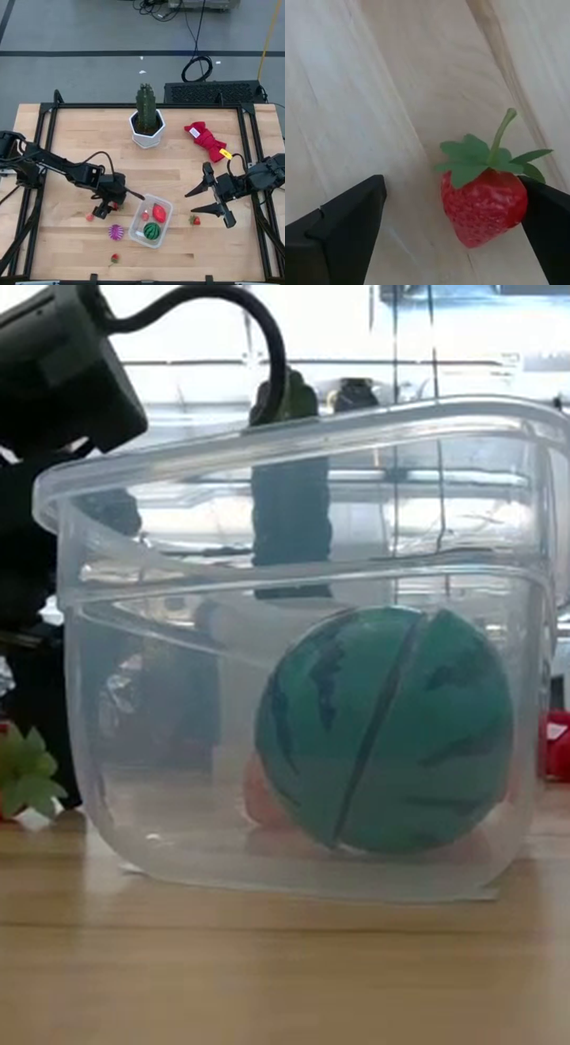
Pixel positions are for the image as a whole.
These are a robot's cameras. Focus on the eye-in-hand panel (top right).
how far sideways is the strawberry seen at (485, 197) from the tool tip
Use centimetres. Answer in a sentence. Laterally, the strawberry seen at (485, 197) lies away from the gripper tips by 1.0 cm to the right.
